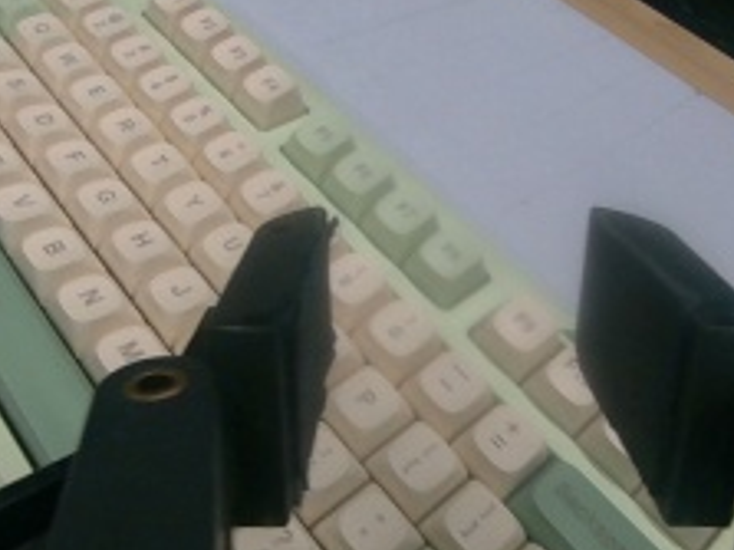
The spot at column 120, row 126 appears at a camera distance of 212 mm.
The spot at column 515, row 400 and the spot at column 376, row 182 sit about 74 mm from each other.
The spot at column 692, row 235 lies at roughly 281 mm from the camera.
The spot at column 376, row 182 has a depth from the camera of 207 mm.
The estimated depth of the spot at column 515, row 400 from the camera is 178 mm.
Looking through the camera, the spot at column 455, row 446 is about 169 mm away.
